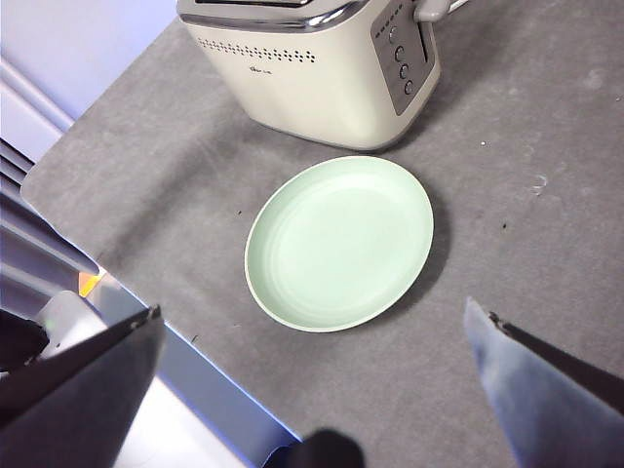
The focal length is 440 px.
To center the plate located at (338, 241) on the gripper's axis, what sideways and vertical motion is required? Go 2.1 centimeters to the right and 10.3 centimeters down.
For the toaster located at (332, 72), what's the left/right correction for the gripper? About 1.3 centimeters to the right, I think.
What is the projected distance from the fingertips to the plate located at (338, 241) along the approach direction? Roughly 31.0 centimeters ahead of the tips.
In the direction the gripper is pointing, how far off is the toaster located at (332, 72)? 31.1 centimeters from the fingertips.
